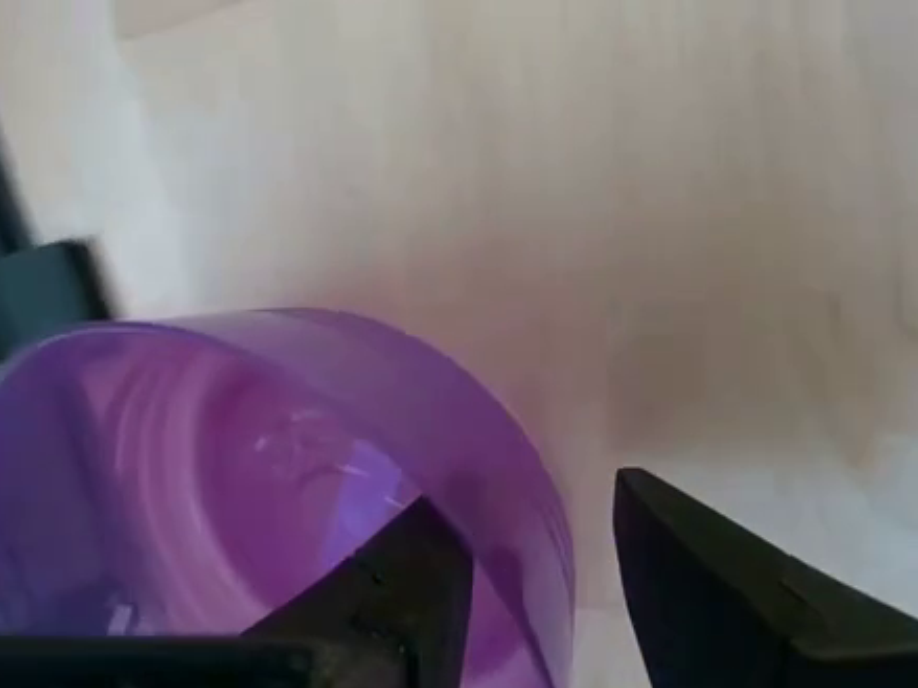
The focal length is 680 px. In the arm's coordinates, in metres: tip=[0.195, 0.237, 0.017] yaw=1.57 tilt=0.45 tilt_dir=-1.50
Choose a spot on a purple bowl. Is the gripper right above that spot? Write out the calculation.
Purple bowl: at (222, 482)
Where the gripper would land: (582, 438)
Gap right in the picture ≈ -0.082 m
Gap up in the picture ≈ -0.025 m
Picture right, in the arm's axes = (cos(yaw), sin(yaw)) = (cos(1.57), sin(1.57)) = (0.001, 1.000)
Picture up, in the arm's axes = (-sin(yaw), cos(yaw)) = (-1.000, 0.001)
Move = gap right × picture right + gap up × picture up = -0.082 × (0.001, 1.000) + (-0.025) × (-1.000, 0.001) = (0.025, -0.082) m
New position = tip + move = (0.195, 0.237) + (0.025, -0.082) = (0.220, 0.155) m
Length of the move = √(0.025² + (-0.082)²) = 0.086 m
Lined up (within 0.02 m)? 0.086 ≥ 0.02, so no
